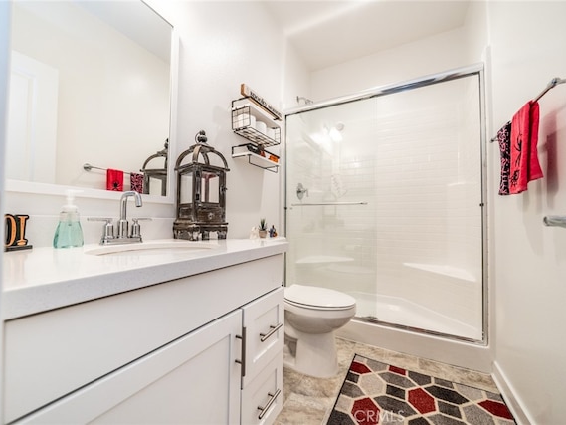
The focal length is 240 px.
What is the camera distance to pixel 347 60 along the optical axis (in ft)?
8.23

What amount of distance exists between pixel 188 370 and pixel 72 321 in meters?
0.33

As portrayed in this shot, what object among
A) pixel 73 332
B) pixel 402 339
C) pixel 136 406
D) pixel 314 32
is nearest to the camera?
pixel 73 332

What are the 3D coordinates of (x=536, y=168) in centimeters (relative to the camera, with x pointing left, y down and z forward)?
(-93, -16, 86)

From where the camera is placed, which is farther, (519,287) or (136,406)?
(519,287)

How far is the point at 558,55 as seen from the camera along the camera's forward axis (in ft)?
2.54

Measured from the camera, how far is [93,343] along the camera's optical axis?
449 mm

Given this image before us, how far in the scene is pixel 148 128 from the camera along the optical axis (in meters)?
1.10

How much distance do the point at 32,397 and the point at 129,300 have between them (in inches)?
6.9

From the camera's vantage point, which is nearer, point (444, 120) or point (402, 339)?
point (402, 339)

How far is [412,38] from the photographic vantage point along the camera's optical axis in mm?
2189

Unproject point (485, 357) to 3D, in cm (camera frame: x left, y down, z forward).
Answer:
(-118, 84, 137)

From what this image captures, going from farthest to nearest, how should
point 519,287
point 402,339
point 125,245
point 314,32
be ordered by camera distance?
point 314,32 → point 402,339 → point 519,287 → point 125,245

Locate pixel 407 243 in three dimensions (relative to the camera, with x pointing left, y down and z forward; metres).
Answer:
(-1.18, 0.29, 2.25)

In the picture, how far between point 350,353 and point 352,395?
40 centimetres

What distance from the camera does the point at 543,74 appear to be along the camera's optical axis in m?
0.86

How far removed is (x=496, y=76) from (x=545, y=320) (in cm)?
128

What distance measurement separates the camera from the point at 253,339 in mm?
860

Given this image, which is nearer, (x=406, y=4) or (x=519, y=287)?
(x=519, y=287)

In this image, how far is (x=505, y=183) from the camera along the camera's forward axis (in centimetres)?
113

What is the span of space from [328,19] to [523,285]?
224 centimetres

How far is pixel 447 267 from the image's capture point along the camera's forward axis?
203 centimetres

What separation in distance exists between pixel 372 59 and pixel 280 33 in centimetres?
98
